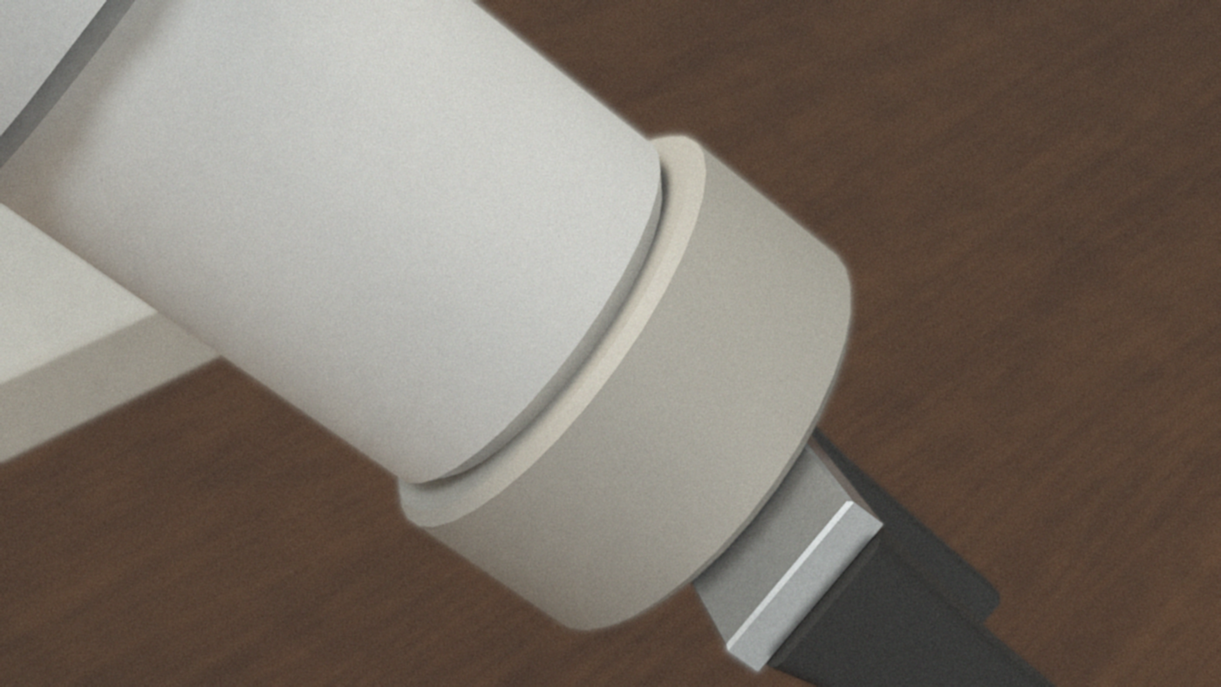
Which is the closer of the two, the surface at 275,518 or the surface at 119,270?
the surface at 119,270
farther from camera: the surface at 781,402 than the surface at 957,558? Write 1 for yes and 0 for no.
0
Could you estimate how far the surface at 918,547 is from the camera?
around 35.0 cm
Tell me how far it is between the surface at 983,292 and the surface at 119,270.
around 205.6 cm
